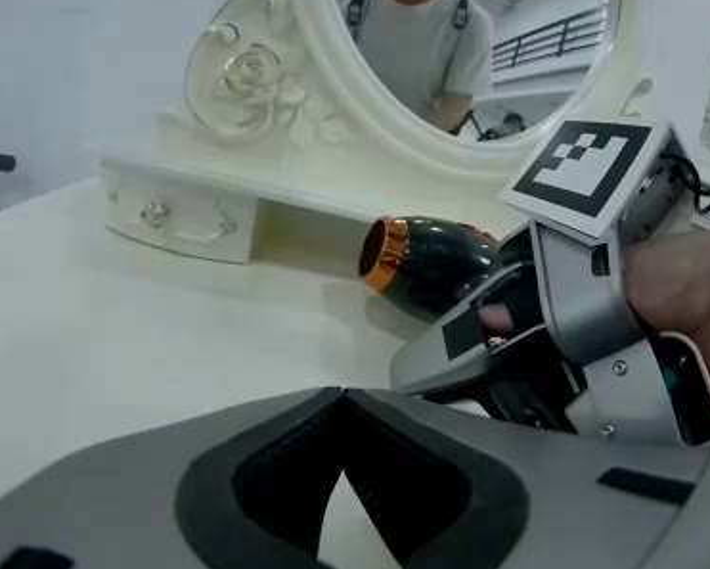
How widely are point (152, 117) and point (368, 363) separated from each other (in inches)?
15.09

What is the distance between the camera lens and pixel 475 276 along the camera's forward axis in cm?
20.8

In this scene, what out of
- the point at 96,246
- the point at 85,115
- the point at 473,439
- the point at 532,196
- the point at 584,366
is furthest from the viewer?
the point at 85,115

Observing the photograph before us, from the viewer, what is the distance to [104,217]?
235 mm

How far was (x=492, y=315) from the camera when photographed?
0.131m

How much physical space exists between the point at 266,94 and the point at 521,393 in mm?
359

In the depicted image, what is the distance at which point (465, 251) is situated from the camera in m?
0.207

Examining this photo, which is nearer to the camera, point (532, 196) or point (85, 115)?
point (532, 196)

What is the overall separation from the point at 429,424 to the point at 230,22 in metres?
0.404

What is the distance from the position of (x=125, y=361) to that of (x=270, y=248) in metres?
0.196

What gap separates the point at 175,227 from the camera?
0.780 ft

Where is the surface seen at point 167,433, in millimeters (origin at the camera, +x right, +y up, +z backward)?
(-51, -43, -68)

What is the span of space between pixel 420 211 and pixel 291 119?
200mm

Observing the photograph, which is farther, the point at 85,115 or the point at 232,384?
the point at 85,115

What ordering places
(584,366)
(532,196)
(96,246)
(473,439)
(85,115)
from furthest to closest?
(85,115)
(96,246)
(532,196)
(584,366)
(473,439)

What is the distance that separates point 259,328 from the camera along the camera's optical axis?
0.218m

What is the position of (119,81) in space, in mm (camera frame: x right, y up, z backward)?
(-306, 256, -250)

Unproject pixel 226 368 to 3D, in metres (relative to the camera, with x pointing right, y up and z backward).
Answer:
(-0.083, -0.057, -0.178)

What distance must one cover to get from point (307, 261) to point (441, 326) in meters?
0.201

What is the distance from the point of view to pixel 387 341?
255mm

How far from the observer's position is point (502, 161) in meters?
0.339

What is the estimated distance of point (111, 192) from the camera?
0.219 metres
